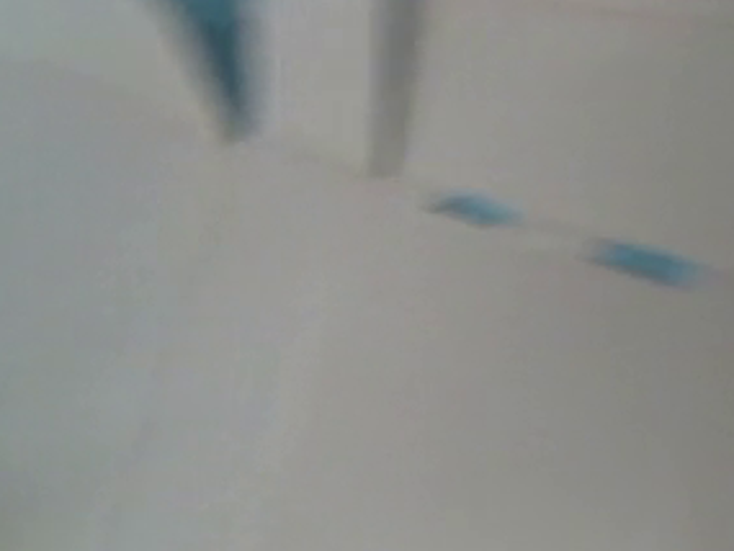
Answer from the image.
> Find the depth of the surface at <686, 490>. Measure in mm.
around 167 mm
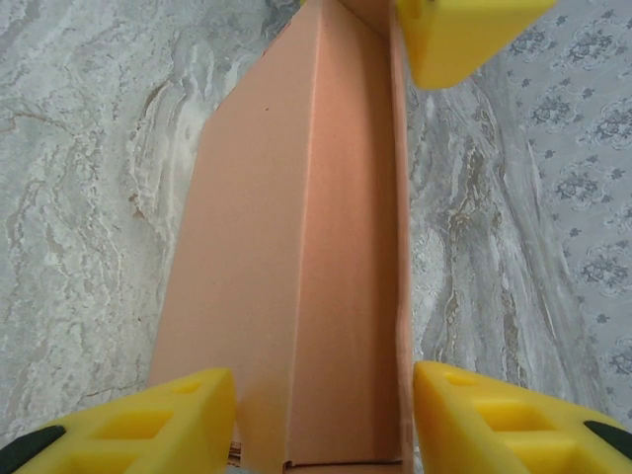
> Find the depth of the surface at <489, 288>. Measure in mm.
around 354 mm
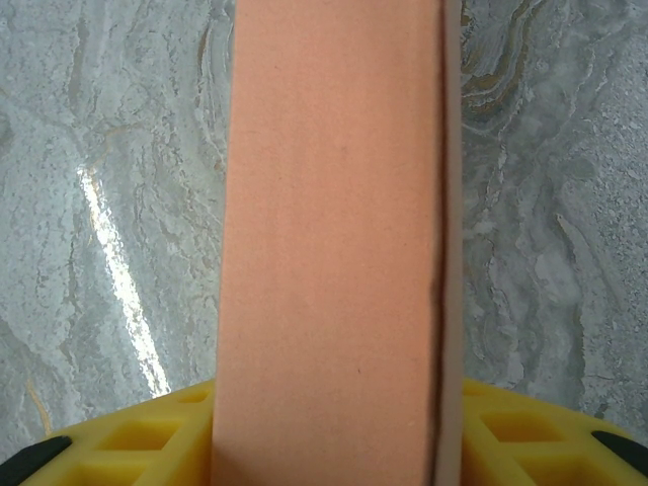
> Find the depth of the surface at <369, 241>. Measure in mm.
around 62 mm
